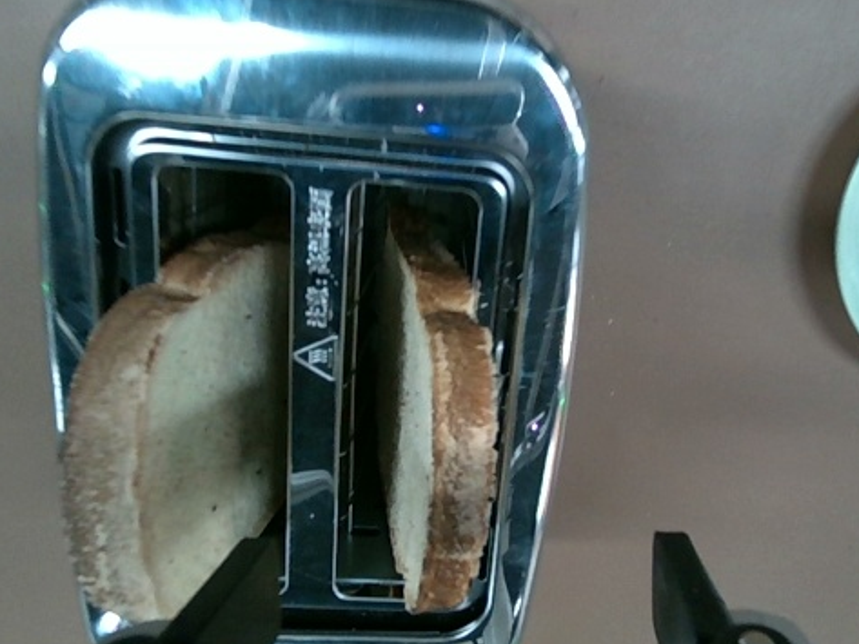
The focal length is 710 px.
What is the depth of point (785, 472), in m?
0.44
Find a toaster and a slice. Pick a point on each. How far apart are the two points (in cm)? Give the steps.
Toaster: pixel (302, 93), depth ≈ 18.4 cm
Slice: pixel (440, 387), depth ≈ 17.4 cm
Offset across the image ≈ 8.4 cm
Depth offset = 18.4 − 17.4 = 1.0 cm
Straight-line distance = √(offset across the image² + depth offset²) = √(8.4² + 1.0²) = 8.5 cm
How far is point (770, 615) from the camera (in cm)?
47.6
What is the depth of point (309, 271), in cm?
20.0
